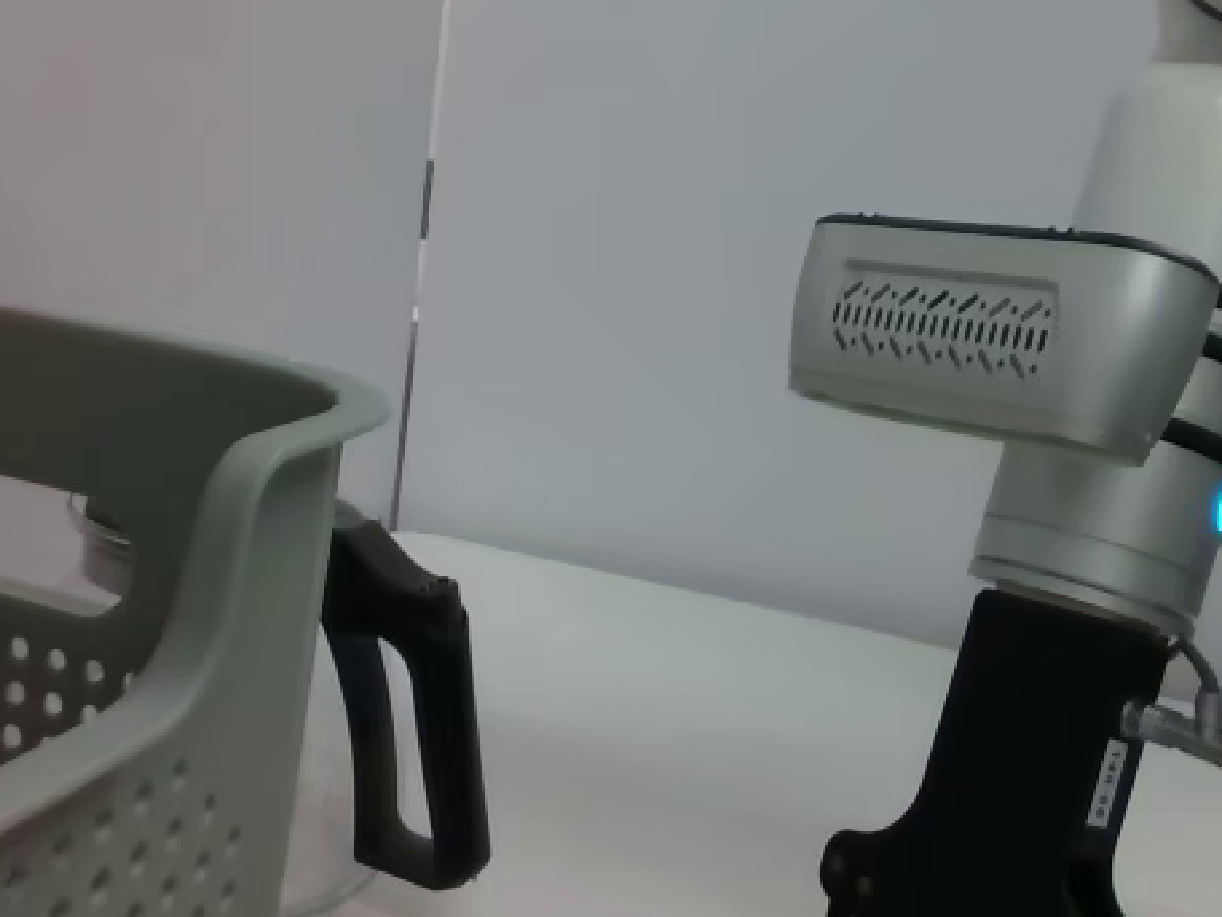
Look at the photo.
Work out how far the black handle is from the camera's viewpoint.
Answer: Approx. 0.470 m
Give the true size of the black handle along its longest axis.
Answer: Approx. 0.106 m
